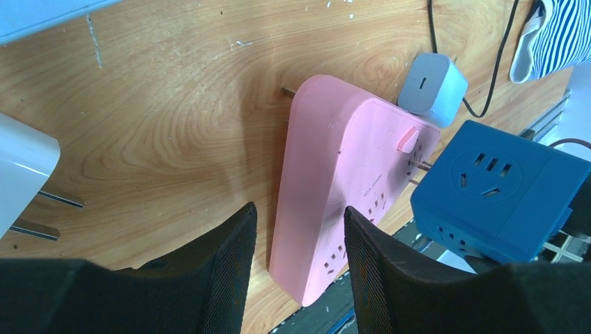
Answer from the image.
which way to nudge the arm for the light blue power strip, left or right
Reply in plain English. From what I can see, left.
